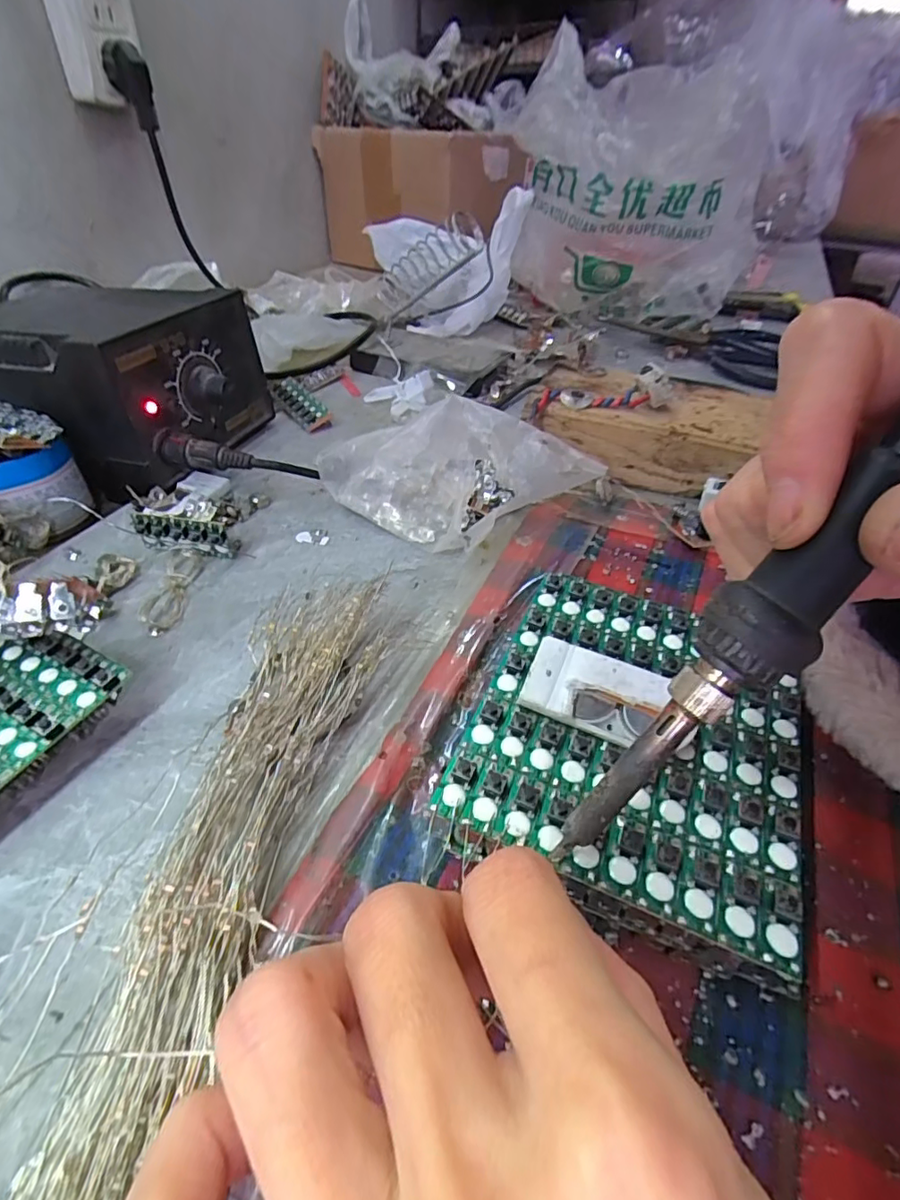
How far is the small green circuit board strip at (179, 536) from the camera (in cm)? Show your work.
Edge pixels: (133, 525), (238, 541)
True span ≈ 5.1 cm
Span in the image = √((238 - 133)² + (541 - 525)²) = 106 px
Focal length ≈ 560 px
Depth = focal length · true span / span in the image = 560 · 5.1 / 106 = 26.9 cm
